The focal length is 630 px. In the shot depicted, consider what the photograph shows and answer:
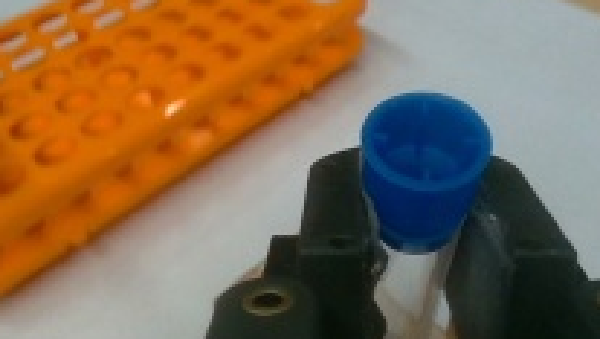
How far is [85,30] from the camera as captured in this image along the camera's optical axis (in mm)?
326

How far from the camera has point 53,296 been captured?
0.28 meters

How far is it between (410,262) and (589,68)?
0.31 metres

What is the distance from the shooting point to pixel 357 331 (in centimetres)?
7.4

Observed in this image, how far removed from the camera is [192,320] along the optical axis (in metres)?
0.26

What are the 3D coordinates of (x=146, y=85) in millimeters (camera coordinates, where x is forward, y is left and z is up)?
(293, 69, 38)

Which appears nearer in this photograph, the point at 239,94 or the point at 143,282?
the point at 143,282

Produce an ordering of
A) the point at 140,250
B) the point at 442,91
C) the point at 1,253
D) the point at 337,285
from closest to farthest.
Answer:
the point at 337,285, the point at 1,253, the point at 140,250, the point at 442,91

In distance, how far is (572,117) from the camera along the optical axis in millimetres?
320

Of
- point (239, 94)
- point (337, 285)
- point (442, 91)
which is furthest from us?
point (442, 91)

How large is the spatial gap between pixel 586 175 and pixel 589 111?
0.154ft

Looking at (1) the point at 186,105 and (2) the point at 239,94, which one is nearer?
(1) the point at 186,105

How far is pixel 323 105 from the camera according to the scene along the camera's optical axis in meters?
0.34

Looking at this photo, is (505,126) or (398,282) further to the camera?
(505,126)

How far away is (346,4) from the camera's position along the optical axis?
32.5 cm

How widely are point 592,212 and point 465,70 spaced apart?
11.4 cm

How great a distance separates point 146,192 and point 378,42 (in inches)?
6.69

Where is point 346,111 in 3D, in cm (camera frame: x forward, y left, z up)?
(33.9, -2.6, 3.1)

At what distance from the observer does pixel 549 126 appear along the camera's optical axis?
0.32 m

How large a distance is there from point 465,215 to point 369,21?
1.096 ft

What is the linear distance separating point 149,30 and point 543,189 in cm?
20.8

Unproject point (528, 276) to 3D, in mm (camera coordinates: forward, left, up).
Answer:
(71, -26, -12)

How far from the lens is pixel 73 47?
316 mm
